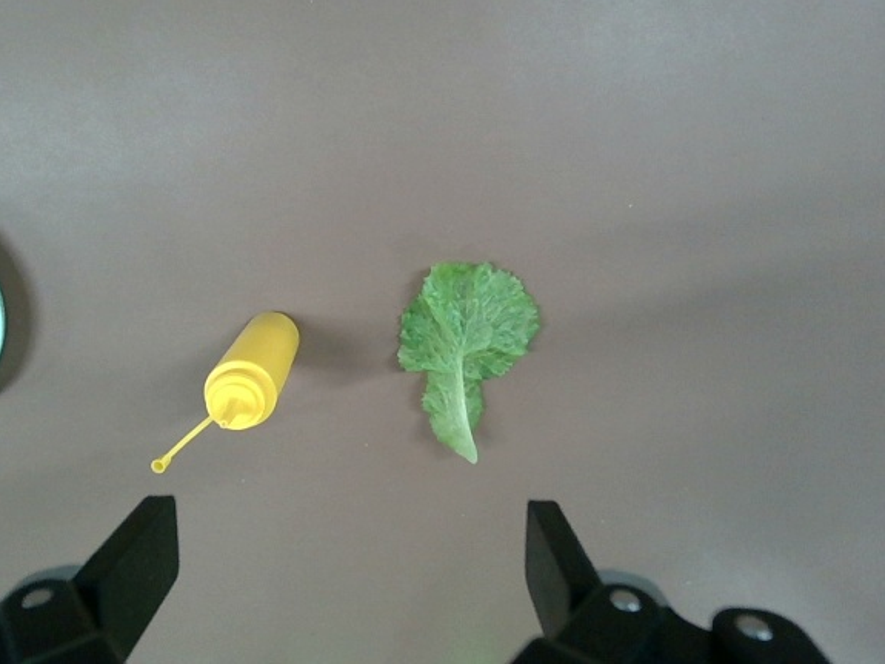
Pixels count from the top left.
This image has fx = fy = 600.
How should I move, left or right, to get my gripper in line with the lettuce leaf near (x=464, y=342)?
Right

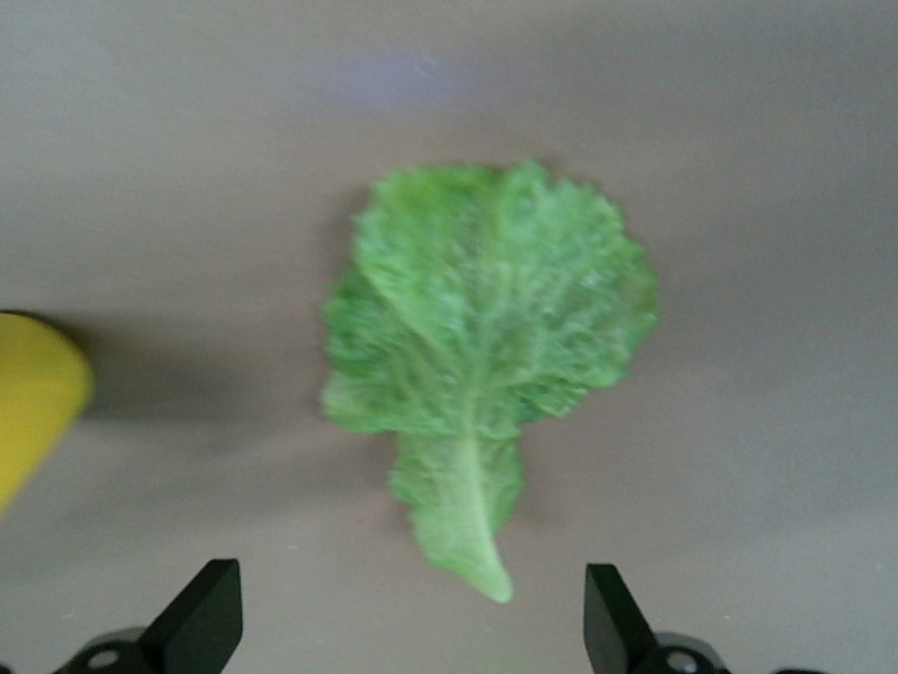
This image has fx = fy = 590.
How should I move, left or right, to get my gripper in line with the ruffled green lettuce leaf near (x=483, y=329)?
Right

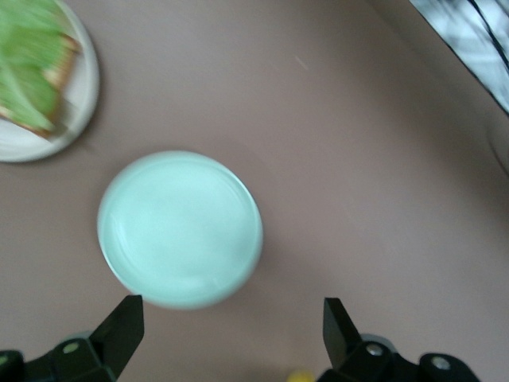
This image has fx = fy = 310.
How should I move, left or right, to get my gripper in line with the mint-green plate near (x=179, y=227)?
Left

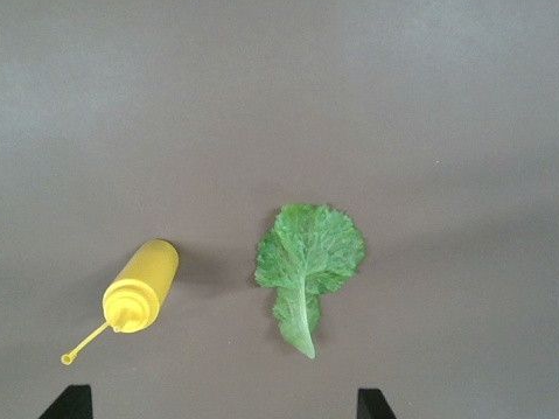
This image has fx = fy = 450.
How should I move, left or right, to get my gripper in line with the green lettuce leaf near (x=307, y=267)?
Right

